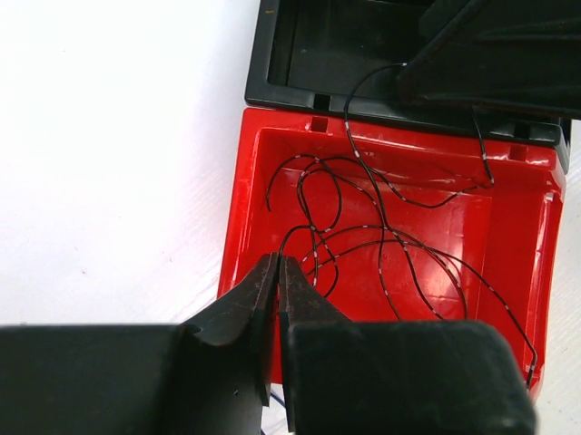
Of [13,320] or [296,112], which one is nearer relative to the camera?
[296,112]

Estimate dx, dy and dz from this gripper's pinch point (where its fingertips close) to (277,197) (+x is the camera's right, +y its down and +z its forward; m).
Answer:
(-0.004, -0.032, 0.077)

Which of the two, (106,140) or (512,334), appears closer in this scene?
(512,334)

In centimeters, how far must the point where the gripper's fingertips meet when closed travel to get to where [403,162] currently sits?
7.9

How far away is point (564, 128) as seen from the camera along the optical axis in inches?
6.30

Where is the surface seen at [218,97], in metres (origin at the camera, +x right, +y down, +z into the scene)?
(-0.049, -0.083, 0.233)

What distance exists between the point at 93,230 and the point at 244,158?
0.455 feet

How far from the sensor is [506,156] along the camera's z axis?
0.502ft

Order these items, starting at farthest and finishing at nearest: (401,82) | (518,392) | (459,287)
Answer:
(459,287)
(401,82)
(518,392)

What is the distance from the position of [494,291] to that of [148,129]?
239mm

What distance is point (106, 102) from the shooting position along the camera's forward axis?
0.769ft

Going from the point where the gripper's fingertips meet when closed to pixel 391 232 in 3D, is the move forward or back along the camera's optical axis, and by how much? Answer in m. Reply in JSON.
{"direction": "forward", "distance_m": 0.075}

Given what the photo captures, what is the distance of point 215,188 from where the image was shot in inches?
9.08

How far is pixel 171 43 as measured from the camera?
0.235 metres

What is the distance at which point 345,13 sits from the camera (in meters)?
0.228

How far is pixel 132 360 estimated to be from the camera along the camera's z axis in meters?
0.031

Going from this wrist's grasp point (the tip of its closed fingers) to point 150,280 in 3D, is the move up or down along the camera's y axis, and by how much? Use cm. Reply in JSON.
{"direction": "down", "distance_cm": 2.1}

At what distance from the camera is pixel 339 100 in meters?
0.152

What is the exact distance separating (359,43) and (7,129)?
9.43 inches

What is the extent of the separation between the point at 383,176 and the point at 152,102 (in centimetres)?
15.8

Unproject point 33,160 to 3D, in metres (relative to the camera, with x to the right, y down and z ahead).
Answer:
(-0.173, -0.041, 0.234)

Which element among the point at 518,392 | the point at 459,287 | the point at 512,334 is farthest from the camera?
the point at 459,287

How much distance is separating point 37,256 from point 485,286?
0.942 ft

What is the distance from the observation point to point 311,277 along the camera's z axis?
0.734 ft

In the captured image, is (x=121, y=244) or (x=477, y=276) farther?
(x=121, y=244)

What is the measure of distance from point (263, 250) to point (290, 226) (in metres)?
0.023

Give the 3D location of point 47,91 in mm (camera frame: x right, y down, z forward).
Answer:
(-164, -88, 235)
